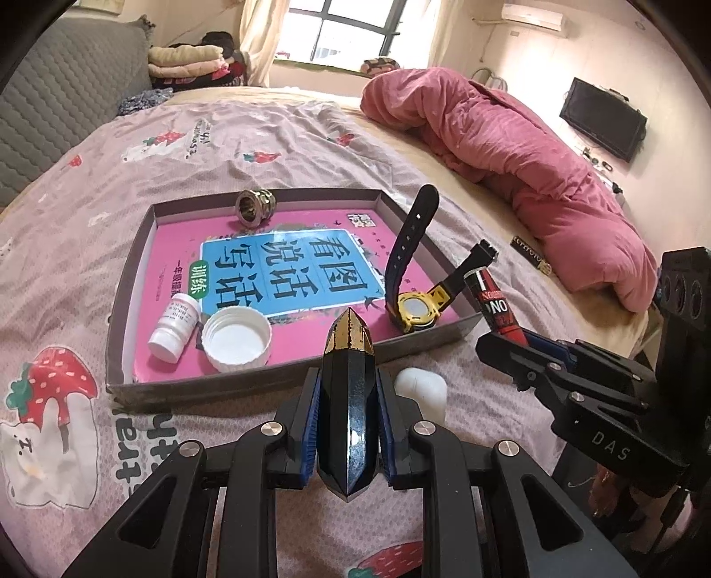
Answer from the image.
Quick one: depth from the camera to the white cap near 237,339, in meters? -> 0.183
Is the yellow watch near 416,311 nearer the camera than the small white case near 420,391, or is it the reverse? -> small white case
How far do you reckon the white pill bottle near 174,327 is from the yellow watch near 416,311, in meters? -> 0.188
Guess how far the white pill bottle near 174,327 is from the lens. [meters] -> 0.158
